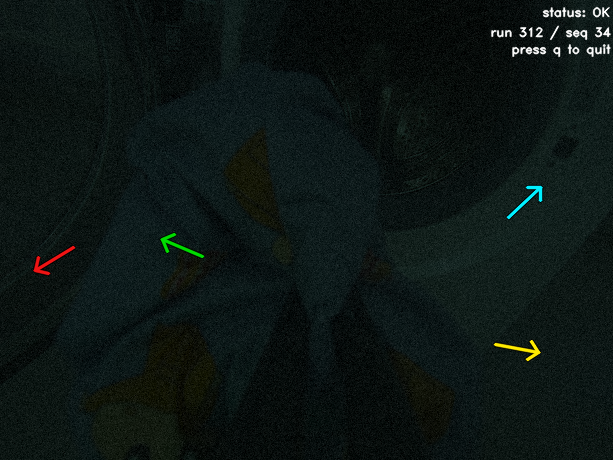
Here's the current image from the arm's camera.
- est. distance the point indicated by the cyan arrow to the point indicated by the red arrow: 19.8 inches
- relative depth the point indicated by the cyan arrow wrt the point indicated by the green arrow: 10.9 inches
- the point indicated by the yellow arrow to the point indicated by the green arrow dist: 34.0 inches
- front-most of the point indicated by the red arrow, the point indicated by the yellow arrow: the point indicated by the red arrow
